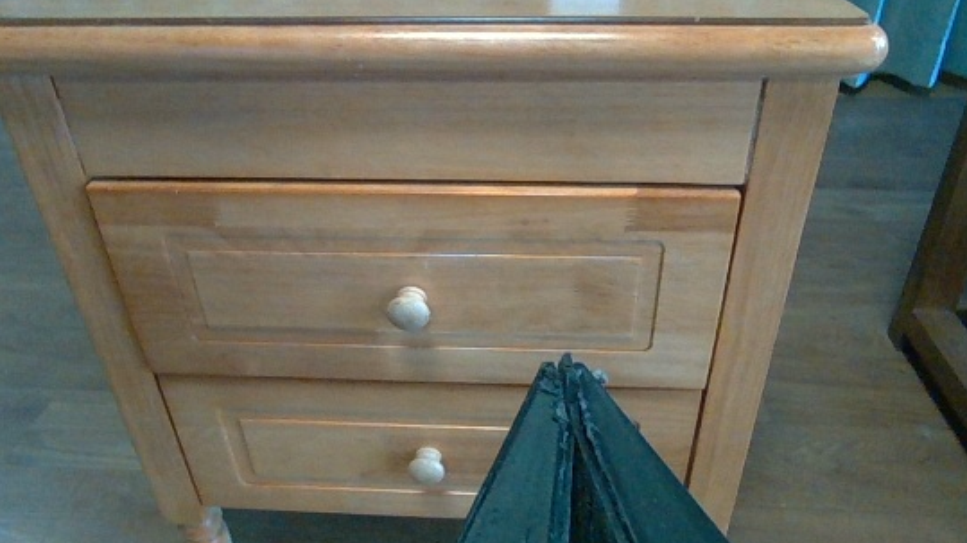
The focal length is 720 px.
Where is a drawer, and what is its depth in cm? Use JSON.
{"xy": [253, 278], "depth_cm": 43.6}
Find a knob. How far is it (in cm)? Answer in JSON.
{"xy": [408, 310], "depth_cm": 41.6}
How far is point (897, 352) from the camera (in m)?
0.865
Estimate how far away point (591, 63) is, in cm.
34.7
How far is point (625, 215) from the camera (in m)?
0.397
